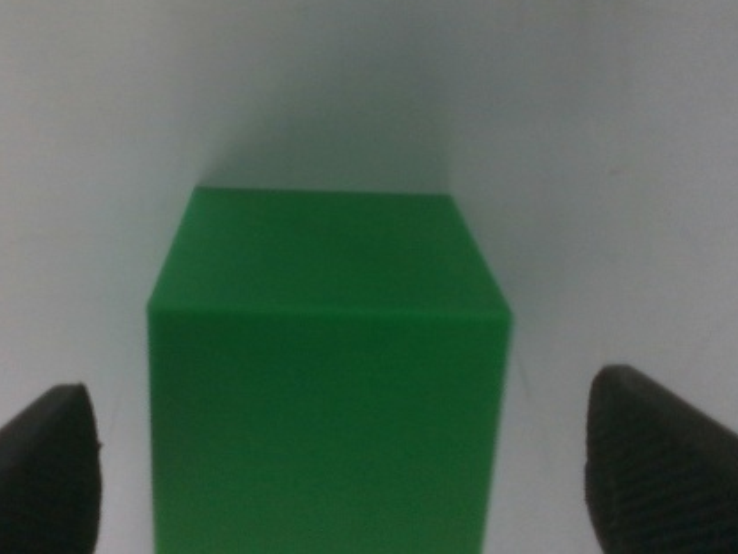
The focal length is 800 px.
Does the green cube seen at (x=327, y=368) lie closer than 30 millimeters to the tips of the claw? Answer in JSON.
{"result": true}

